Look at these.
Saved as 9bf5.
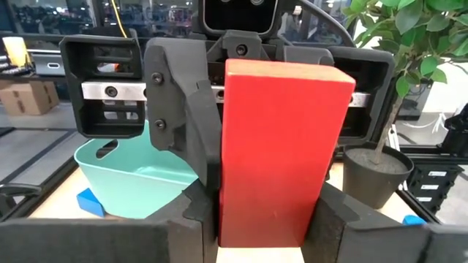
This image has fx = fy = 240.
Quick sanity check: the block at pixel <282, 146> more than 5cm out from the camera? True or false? True
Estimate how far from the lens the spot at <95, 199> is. Approx. 40.9cm
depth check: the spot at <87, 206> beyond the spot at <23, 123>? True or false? False
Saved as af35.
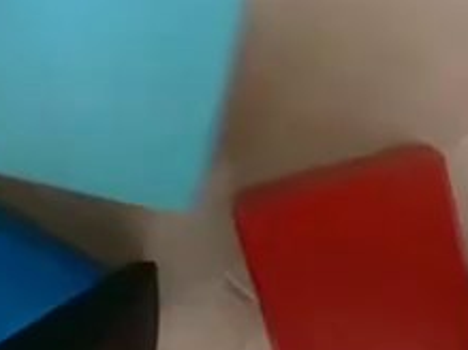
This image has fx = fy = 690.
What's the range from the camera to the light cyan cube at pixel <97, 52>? Approx. 7.8cm
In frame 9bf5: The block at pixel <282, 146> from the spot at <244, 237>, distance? Approx. 3.9cm
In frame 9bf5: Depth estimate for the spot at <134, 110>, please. Approx. 15.0cm
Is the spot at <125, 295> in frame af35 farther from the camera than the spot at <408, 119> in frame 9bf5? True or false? False
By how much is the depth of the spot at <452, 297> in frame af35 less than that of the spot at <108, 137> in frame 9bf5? 4.6cm
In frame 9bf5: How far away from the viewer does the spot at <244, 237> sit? Approx. 8.4cm
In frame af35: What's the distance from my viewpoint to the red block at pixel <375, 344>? Approx. 10.1cm
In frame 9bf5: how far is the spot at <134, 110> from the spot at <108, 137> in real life Approx. 2.3cm
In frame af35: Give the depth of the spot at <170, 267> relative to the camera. Approx. 11.5cm
